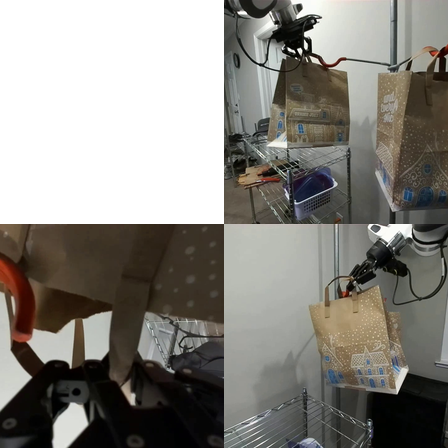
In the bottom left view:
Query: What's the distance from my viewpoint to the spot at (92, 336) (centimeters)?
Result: Approximately 77.0cm
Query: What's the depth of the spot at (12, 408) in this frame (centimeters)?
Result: Approximately 8.8cm
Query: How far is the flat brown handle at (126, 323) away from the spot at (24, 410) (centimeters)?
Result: Approximately 6.9cm
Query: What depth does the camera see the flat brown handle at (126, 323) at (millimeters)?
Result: Approximately 128mm
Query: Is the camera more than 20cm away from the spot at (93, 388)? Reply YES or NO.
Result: NO
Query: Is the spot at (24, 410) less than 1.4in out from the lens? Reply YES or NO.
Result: NO
